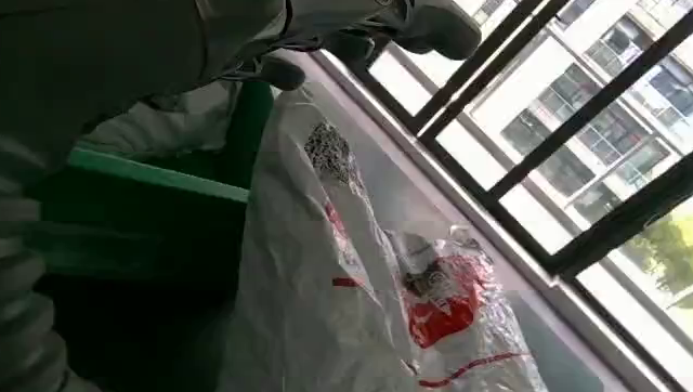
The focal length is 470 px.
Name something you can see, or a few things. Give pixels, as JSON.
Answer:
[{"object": "crumpled bag", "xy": [363, 338]}]

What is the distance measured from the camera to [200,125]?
491 mm

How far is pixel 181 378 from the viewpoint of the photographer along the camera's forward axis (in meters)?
0.32

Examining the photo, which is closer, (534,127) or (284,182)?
(284,182)

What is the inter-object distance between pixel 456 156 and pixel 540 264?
78.8 centimetres

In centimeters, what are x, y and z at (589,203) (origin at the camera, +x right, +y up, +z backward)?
(132.2, -3.9, -246.1)

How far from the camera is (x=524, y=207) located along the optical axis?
264.0cm

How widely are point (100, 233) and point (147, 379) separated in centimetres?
10.3

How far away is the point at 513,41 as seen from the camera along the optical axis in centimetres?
246.8

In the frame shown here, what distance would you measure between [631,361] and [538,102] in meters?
1.47

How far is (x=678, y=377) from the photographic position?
2.46 meters

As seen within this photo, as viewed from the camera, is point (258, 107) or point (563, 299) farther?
point (563, 299)

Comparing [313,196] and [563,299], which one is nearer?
[313,196]

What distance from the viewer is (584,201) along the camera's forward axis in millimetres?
2477

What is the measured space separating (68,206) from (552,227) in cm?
265.7

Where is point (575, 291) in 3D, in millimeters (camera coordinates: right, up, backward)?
(1276, -534, -2531)

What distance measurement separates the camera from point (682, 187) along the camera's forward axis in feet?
7.21

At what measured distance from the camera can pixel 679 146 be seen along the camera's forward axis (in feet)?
7.23
